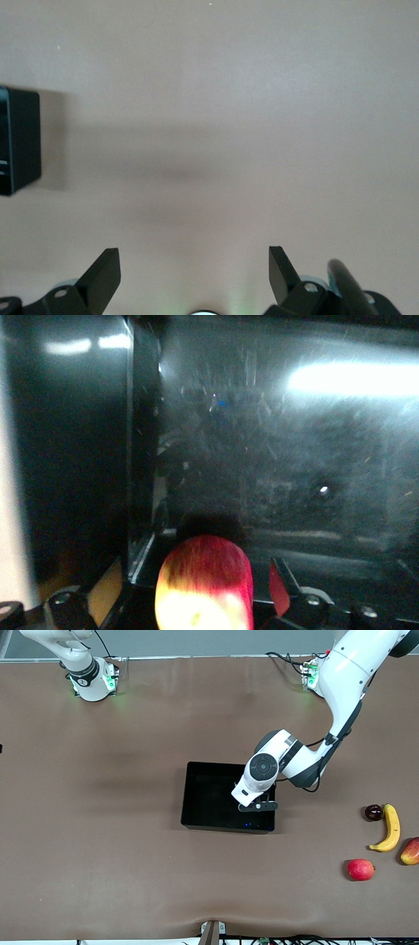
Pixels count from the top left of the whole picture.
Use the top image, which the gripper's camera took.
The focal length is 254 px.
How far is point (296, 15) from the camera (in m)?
0.532
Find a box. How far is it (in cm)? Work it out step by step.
Location: (20, 141)
Edge pixels: (20, 89), (20, 188)
Size in the image = 188 - 89 = 99 px
Physical size: about 22.2 cm
Depth = focal length * physical size / size in the image = 254 * 22.2 / 99 = 57.0 cm
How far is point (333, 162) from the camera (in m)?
0.598
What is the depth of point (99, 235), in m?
0.691
